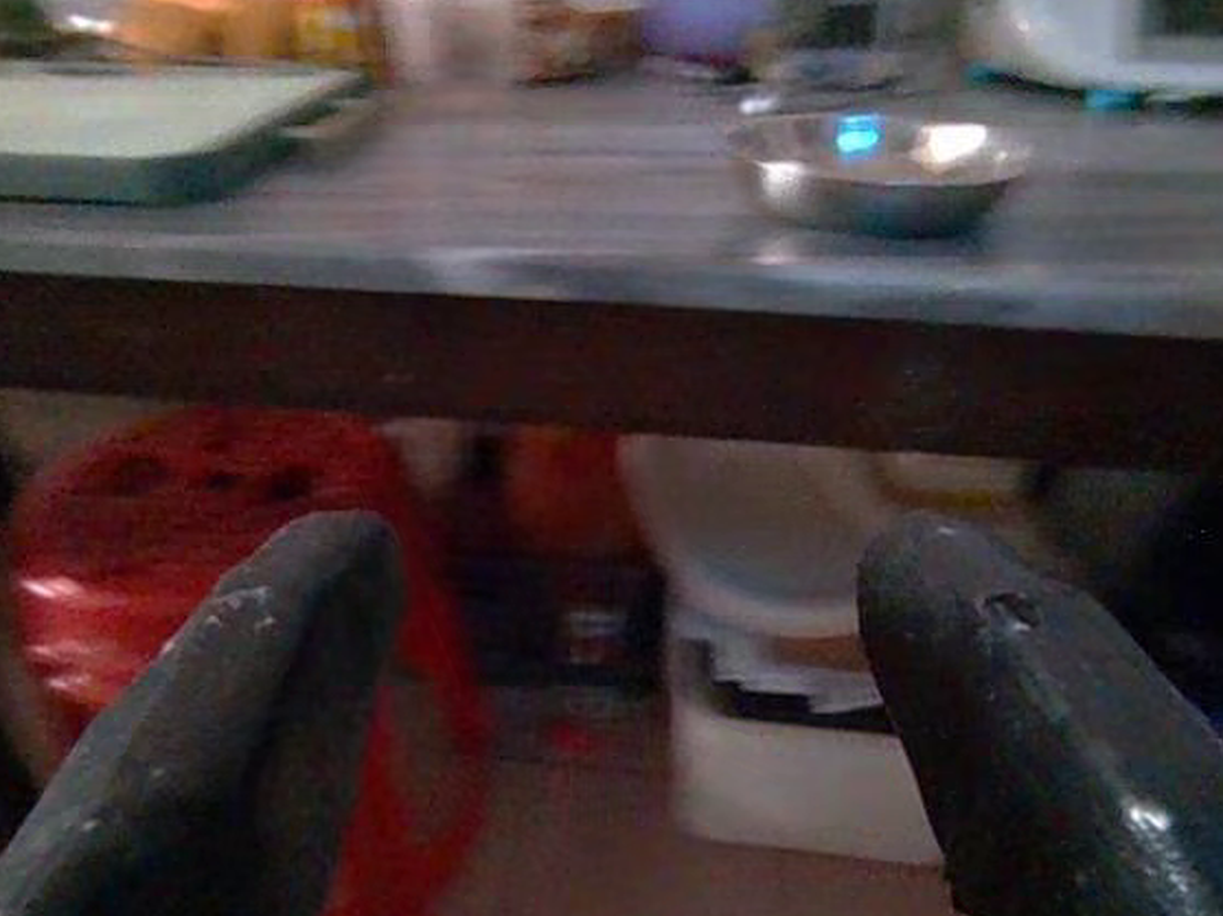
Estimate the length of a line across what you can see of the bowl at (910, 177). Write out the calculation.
True size ≈ 12.1 cm
Opposite edges: (735, 162), (1010, 187)
Apparent size = √((1010 - 735)² + (187 - 162)²) = 276 px
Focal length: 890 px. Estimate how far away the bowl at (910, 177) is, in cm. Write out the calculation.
Distance = focal length × true size / apparent size = 890 × 12.1 / 276 = 39.0 cm
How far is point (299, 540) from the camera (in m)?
0.084
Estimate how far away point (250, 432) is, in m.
0.708
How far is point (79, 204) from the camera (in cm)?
40.9
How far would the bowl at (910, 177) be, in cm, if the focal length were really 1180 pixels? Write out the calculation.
Distance = focal length × true size / apparent size = 1180 × 12.1 / 276 = 51.7 cm
